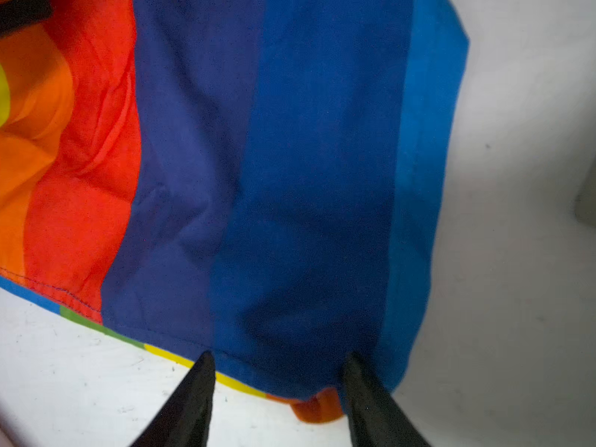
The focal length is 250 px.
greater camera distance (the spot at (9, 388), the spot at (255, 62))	The spot at (9, 388)
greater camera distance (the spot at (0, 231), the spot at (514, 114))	The spot at (0, 231)
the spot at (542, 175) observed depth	95 mm
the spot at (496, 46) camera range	97 mm
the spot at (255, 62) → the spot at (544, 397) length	163 mm
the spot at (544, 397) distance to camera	96 mm
